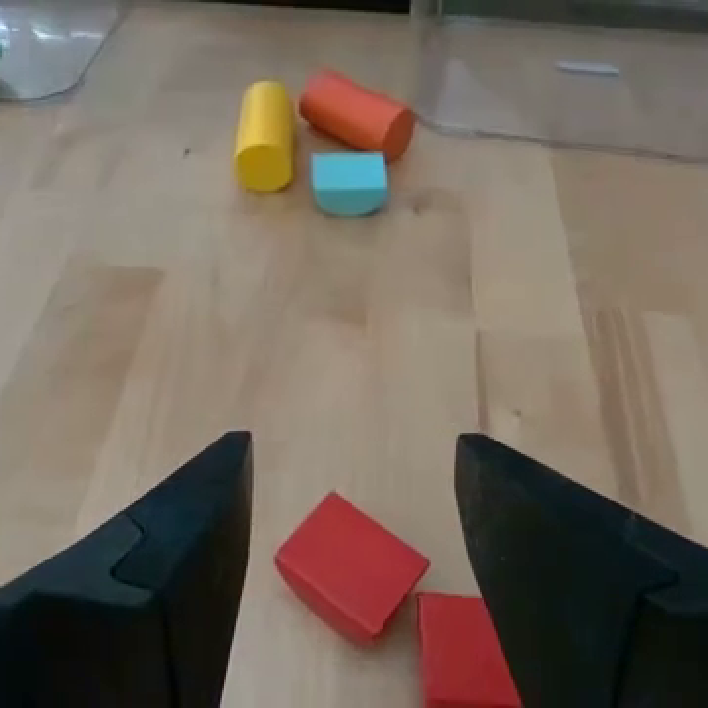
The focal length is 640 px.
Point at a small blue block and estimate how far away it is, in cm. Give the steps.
Position in the image: (349, 174)
Opposite edges: (313, 184), (386, 184)
Apparent size = 386 − 313 = 73 px
Actual size ≈ 3.5 cm
Distance from the camera = focal length × actual size / apparent size = 640 × 3.5 / 73 = 30.7 cm
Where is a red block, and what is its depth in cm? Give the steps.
Position in the image: (349, 563)
Opposite edges: (294, 531), (398, 606)
Apparent size = √((398 − 294)² + (606 − 531)²) = 128 px
Actual size ≈ 3.7 cm
Distance from the camera = focal length × actual size / apparent size = 640 × 3.7 / 128 = 18.5 cm
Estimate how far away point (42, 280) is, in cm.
28.9
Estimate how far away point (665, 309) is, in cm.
27.9
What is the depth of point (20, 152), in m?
0.353
